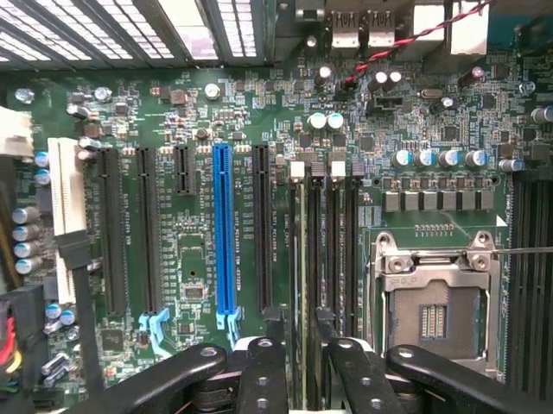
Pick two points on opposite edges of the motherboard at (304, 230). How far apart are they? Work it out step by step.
Real size ≈ 26.7 cm
Endpoints: (18, 239), (509, 225)
Apparent size = √((509 − 18)² + (239 − 225)²) = 491 px
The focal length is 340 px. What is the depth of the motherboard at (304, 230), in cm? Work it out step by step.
Distance = focal length × real size / apparent size = 340 × 26.7 / 491 = 18.5 cm
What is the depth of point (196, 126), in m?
0.182
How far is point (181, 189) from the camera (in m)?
0.175
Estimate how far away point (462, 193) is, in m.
0.180
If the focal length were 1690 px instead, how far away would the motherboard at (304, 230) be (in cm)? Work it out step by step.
Distance = focal length × real size / apparent size = 1690 × 26.7 / 491 = 91.9 cm
